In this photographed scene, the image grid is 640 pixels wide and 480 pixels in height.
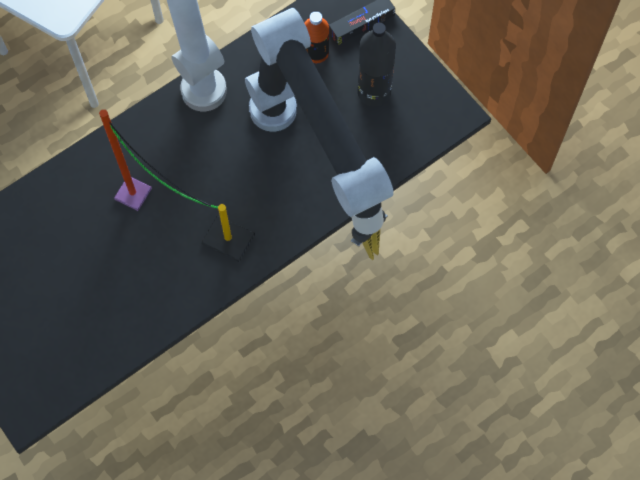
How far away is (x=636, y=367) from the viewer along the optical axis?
3.669 meters

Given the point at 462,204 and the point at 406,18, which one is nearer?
the point at 462,204

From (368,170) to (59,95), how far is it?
182.4cm

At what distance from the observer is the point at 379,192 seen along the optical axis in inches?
99.25

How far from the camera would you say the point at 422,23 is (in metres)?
4.120

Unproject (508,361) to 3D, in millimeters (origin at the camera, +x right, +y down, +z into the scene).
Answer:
(577, 372, 3678)

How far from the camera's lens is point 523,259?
3.800 m

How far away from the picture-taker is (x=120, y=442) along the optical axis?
359.1cm

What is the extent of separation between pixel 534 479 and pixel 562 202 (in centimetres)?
90.1

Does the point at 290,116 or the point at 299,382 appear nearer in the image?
the point at 290,116

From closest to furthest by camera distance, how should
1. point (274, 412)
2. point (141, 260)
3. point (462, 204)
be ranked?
1. point (141, 260)
2. point (274, 412)
3. point (462, 204)

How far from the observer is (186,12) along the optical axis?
2749 mm

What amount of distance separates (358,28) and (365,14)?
0.143 ft

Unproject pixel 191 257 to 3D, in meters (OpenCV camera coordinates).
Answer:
(-0.317, 0.043, 2.964)

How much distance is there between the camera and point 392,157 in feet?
10.046

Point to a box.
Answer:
[361,20]

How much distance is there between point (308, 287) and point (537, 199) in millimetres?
796

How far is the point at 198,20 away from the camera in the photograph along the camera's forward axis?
280.4 centimetres
